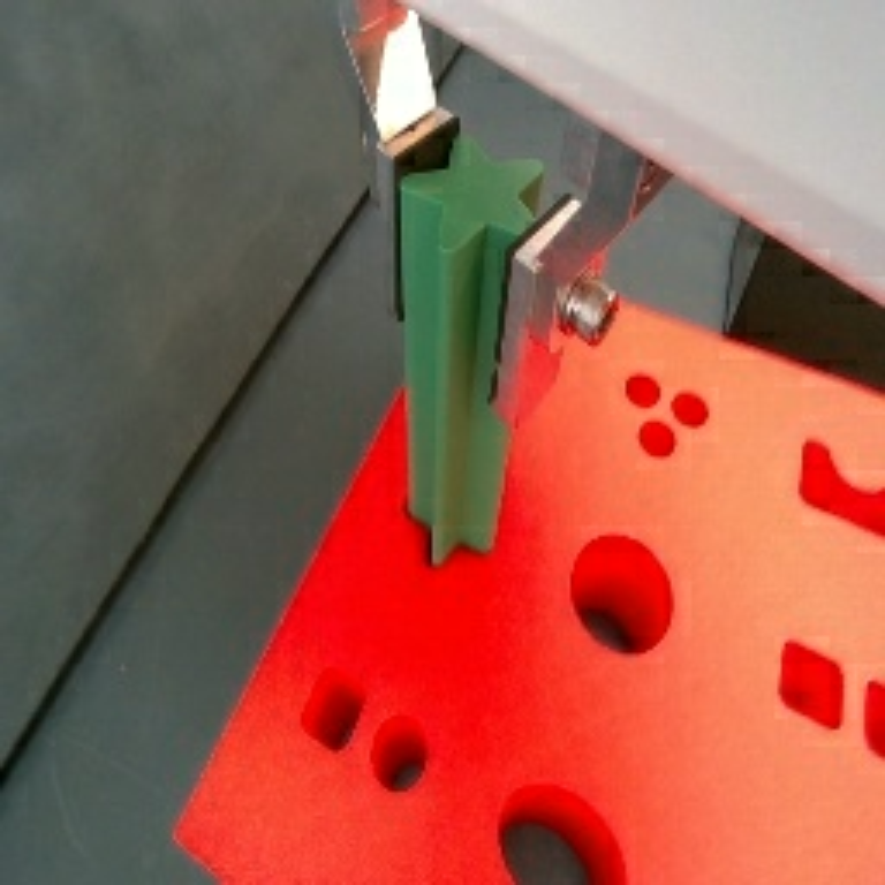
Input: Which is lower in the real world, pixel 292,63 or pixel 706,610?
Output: pixel 706,610
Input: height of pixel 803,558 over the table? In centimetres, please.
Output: 4.8 centimeters
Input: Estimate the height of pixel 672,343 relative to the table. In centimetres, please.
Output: 4.9 centimeters
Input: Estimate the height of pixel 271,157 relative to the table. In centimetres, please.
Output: 5.0 centimeters
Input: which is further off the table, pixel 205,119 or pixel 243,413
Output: pixel 205,119
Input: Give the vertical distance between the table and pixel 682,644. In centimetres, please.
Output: 4.8 centimeters
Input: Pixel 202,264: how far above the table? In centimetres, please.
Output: 4.4 centimeters
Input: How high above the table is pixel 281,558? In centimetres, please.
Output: 0.0 centimeters
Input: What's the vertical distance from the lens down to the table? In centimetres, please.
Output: 23.2 centimeters
